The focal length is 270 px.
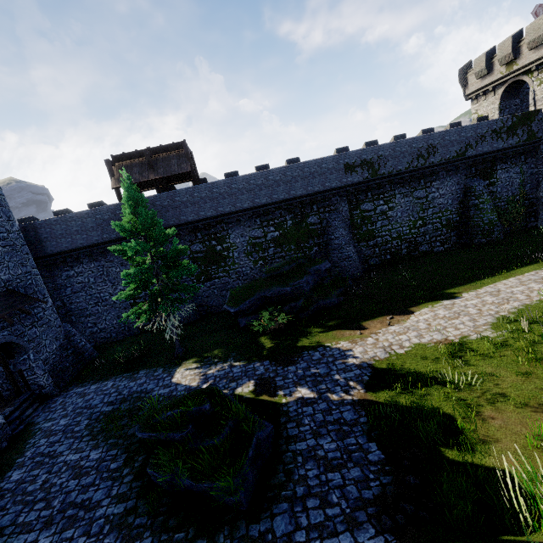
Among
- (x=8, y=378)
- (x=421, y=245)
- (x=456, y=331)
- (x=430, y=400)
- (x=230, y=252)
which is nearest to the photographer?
(x=430, y=400)

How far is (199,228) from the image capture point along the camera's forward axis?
2228cm

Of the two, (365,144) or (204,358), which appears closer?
(204,358)

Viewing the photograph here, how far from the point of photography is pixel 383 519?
5.64 meters

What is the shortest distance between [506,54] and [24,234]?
1689 inches

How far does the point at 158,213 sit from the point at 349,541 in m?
21.3

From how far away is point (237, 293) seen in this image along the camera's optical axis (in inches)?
758

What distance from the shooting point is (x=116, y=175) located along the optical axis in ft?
69.3

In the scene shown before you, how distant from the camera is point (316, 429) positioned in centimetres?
883

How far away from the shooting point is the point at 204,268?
23.0 metres

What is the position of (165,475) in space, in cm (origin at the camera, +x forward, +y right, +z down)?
(768, -299, 577)

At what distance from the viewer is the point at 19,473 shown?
10.0 metres

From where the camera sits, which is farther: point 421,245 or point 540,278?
point 421,245

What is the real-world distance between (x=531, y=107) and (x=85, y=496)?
130 feet

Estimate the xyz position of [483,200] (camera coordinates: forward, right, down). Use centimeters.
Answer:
(2391, 1864, -624)

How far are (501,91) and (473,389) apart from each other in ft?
104

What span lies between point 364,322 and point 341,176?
1288 cm

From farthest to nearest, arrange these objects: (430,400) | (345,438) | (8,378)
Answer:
(8,378) > (430,400) > (345,438)

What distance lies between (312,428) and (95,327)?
21271 millimetres

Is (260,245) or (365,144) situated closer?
(260,245)

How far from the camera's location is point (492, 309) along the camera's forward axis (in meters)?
13.5

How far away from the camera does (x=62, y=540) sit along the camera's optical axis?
290 inches

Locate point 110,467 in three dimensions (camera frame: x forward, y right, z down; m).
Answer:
(9.51, -5.63, 6.88)
